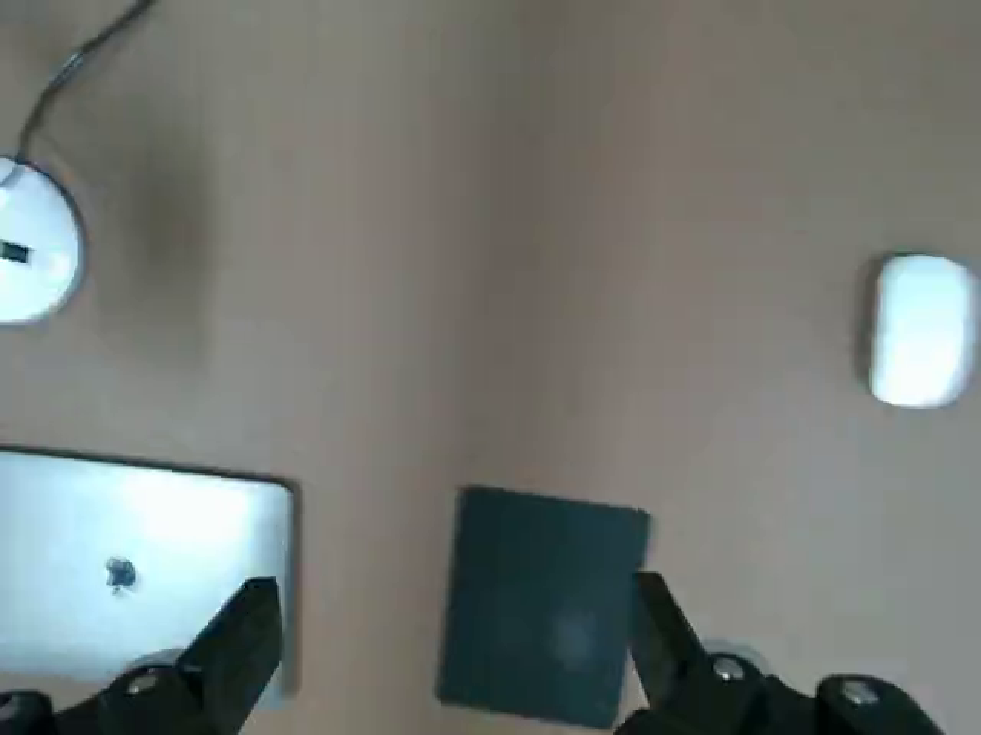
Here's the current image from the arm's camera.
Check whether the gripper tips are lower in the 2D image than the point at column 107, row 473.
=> Yes
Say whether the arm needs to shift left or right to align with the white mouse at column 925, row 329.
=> Right
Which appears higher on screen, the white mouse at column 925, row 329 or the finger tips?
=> The white mouse at column 925, row 329
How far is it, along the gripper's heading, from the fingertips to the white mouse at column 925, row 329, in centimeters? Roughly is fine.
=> 29 centimeters
